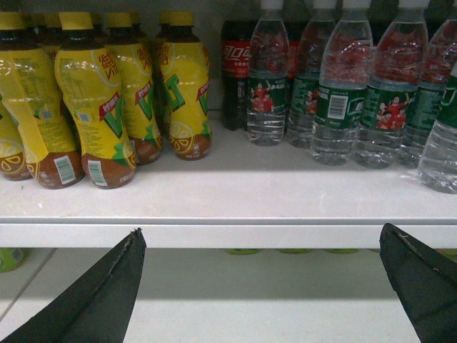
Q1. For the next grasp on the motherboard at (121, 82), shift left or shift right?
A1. not in the image

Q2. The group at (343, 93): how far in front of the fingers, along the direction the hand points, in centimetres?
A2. approx. 30.8 cm

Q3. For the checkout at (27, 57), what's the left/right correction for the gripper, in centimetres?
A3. not in this picture

